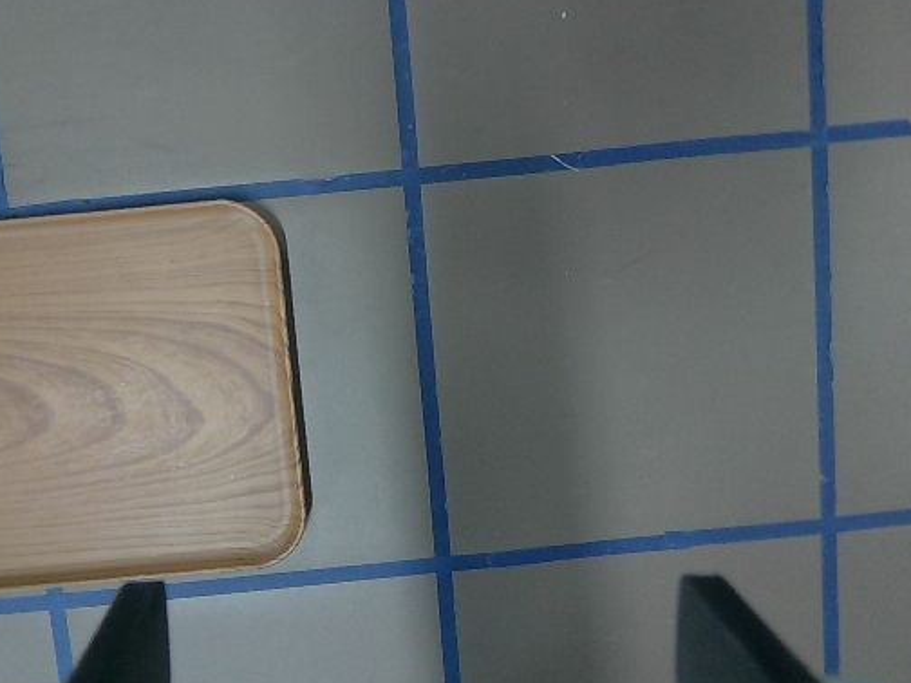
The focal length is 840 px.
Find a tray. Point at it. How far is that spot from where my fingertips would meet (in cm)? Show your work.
Where the fingertips would meet: at (417, 600), depth ~ 16.0 cm
Tray: at (31, 400), depth ~ 50.8 cm
Forward = object depth - fingertip depth = 50.8 - 16.0 = 34.8 cm
Right of the fingertips ~ -20.7 cm
Down from the fingertips ~ 0.4 cm
Straight-line distance = sqrt(forward**2 + right**2 + down**2) = sqrt(34.8**2 + (-20.7)**2 + 0.4**2) = 40.5 cm
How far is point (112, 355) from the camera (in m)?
0.506
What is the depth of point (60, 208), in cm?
49.6
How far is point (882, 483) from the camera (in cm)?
52.2
